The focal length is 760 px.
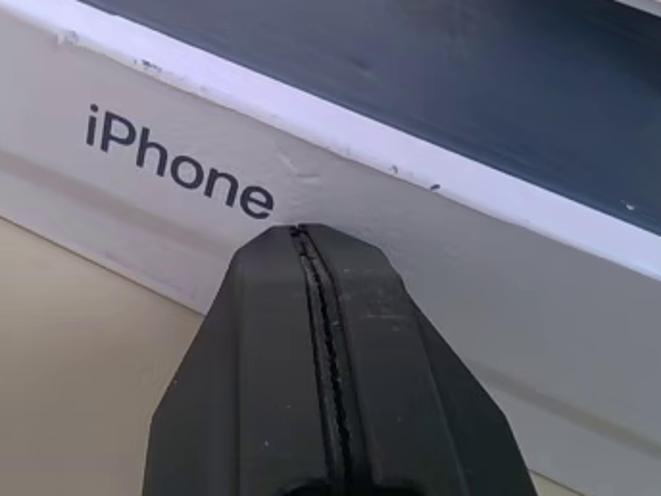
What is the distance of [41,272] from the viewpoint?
128 millimetres

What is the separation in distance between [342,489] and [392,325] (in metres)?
0.018

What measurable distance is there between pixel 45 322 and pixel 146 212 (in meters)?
0.030

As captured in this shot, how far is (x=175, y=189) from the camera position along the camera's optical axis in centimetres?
10.4

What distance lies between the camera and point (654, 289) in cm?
9.4

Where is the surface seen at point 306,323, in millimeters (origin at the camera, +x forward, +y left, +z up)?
(72, 2, -7)

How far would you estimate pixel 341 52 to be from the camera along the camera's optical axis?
108 millimetres

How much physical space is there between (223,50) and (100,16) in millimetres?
17

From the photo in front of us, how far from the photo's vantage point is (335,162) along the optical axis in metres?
0.093

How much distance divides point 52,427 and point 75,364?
0.012 m

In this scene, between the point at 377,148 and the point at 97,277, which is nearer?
the point at 377,148

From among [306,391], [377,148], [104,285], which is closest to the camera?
[306,391]

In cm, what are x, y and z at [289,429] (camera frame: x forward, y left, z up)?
(6.2, 0.3, -1.5)

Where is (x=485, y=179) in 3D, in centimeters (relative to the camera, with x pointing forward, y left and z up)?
(9.6, -1.9, 0.9)

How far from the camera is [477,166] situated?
0.321 feet

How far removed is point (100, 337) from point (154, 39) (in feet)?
0.172

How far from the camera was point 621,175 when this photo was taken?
0.348ft

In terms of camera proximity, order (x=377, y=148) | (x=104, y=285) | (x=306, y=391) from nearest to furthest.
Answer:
1. (x=306, y=391)
2. (x=377, y=148)
3. (x=104, y=285)

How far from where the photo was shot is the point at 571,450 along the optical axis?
12.0 centimetres

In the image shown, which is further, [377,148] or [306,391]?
[377,148]

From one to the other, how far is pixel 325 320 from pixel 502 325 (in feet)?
0.125

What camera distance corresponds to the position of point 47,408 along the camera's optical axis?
11.2 centimetres
